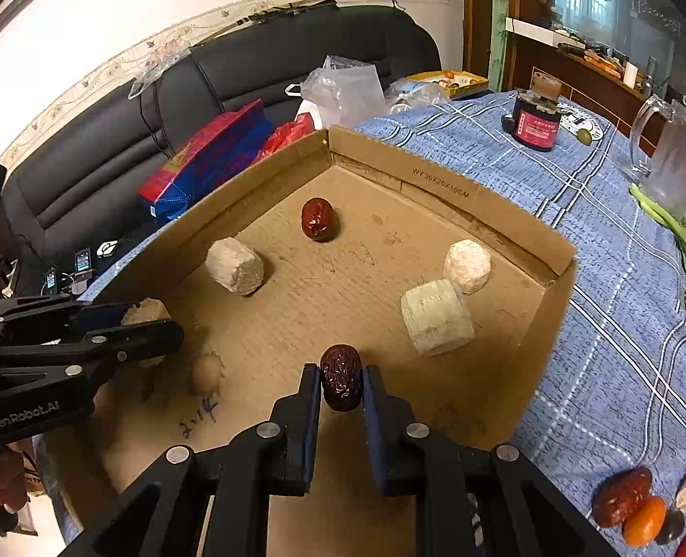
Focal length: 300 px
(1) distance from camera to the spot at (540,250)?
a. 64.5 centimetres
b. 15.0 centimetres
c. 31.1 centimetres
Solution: b. 15.0 centimetres
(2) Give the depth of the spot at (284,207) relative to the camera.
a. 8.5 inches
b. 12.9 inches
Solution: a. 8.5 inches
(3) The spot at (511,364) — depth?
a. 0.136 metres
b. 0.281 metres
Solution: a. 0.136 metres
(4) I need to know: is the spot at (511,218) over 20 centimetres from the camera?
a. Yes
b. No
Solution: b. No
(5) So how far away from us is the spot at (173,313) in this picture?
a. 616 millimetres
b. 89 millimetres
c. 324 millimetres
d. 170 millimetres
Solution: d. 170 millimetres
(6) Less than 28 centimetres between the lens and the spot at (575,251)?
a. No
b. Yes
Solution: b. Yes
